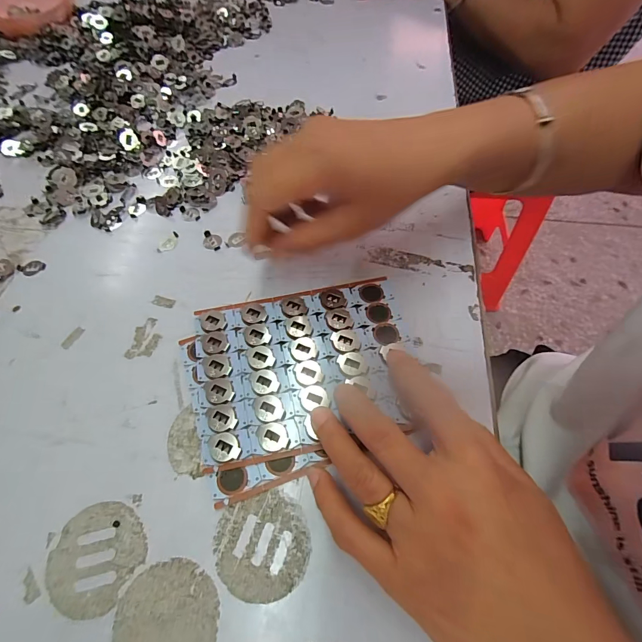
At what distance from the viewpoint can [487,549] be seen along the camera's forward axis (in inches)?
6.31

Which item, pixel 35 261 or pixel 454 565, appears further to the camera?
pixel 35 261

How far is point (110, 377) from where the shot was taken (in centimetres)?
25.1

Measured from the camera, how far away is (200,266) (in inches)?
11.92

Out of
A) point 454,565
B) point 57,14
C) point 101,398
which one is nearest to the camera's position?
point 454,565

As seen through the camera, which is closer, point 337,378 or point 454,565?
point 454,565

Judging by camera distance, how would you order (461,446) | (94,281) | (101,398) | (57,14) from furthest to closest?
(57,14) → (94,281) → (101,398) → (461,446)

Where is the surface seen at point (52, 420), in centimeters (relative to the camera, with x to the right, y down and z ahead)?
(-18.1, 6.7, 23.5)

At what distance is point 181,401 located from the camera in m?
0.242

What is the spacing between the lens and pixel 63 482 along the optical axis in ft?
0.712

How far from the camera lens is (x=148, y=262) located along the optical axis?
0.305 metres

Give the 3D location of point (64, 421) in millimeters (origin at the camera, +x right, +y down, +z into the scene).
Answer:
(-172, 68, 234)

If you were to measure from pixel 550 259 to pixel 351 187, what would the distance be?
1354mm

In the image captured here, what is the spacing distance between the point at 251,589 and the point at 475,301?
239mm

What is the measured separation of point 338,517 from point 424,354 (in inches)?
4.91

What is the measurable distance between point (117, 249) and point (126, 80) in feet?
0.799

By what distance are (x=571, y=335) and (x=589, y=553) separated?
43.50 inches

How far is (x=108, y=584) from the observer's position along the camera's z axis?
0.625 ft

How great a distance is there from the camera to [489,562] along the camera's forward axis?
0.521 ft

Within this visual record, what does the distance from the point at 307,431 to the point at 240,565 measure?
0.262 ft

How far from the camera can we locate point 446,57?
0.464m

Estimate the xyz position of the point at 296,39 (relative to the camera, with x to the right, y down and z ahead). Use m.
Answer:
(-0.035, -0.385, 0.501)
